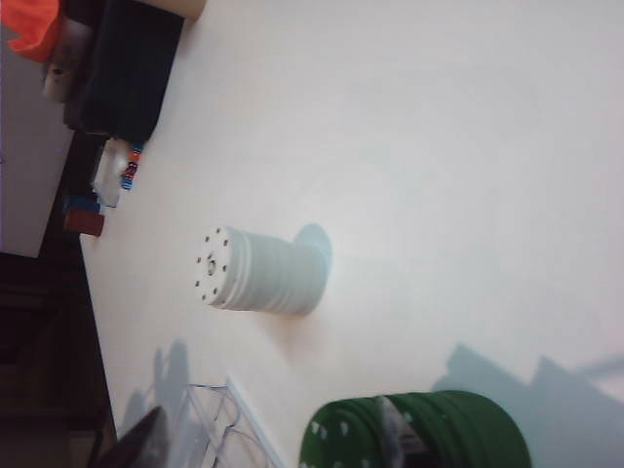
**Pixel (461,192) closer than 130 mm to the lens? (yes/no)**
No

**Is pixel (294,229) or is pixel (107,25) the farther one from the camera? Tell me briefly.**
Pixel (107,25) is the more distant one.

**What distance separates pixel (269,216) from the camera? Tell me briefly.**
About 288 mm.

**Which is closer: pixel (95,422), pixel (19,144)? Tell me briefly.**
Pretty sure it's pixel (19,144).

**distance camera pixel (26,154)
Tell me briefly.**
Close to 2002 mm.

